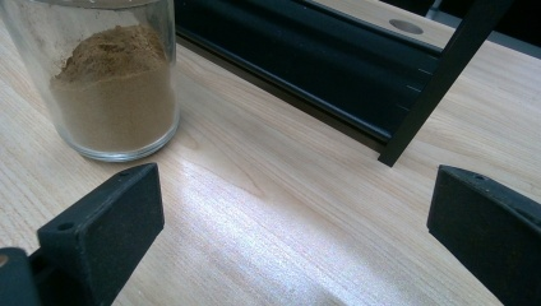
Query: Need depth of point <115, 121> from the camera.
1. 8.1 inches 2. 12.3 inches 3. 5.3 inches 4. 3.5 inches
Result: 3. 5.3 inches
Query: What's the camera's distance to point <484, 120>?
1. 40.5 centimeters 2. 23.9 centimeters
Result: 2. 23.9 centimeters
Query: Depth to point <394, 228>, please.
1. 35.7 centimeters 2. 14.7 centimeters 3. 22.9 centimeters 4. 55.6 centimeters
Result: 2. 14.7 centimeters
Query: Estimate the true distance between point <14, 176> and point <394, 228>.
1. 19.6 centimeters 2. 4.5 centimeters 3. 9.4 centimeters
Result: 1. 19.6 centimeters
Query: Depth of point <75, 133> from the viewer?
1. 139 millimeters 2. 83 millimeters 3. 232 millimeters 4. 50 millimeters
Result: 1. 139 millimeters
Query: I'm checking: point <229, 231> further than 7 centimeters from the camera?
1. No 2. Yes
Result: 2. Yes
